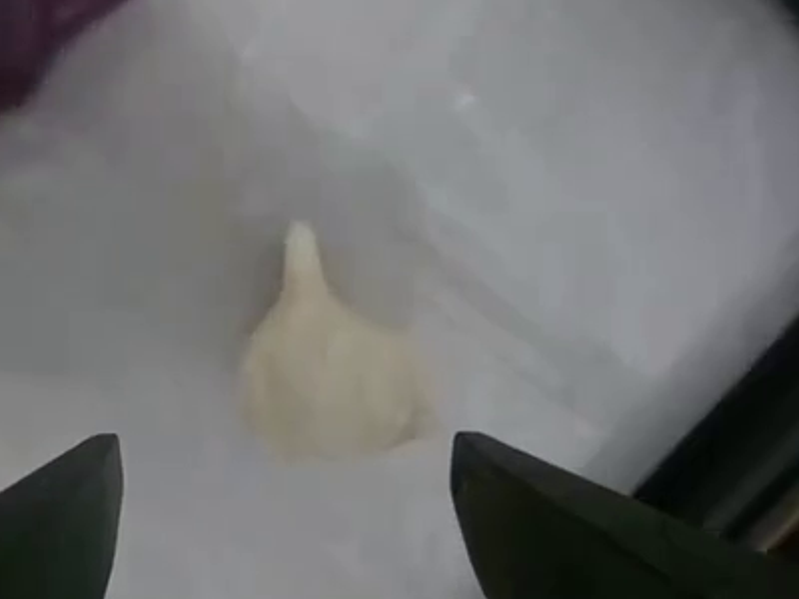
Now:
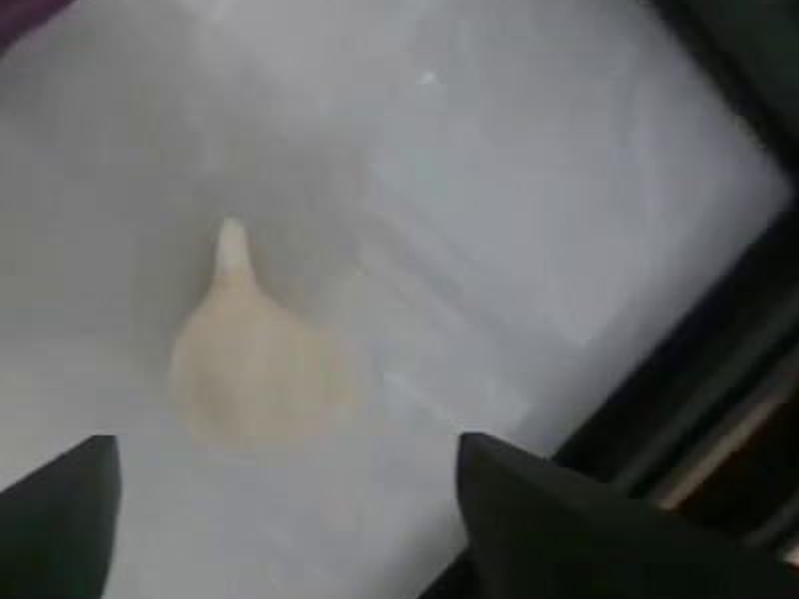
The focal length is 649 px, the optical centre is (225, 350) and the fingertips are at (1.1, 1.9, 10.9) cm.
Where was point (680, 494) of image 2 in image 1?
[777, 536]
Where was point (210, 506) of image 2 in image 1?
[278, 526]
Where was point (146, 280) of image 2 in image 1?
[211, 290]
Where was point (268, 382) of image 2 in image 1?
[338, 398]
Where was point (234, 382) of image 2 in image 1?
[304, 396]
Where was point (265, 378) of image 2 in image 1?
[334, 393]
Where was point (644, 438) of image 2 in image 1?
[735, 475]
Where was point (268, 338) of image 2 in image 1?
[341, 346]
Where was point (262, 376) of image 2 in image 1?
[332, 391]
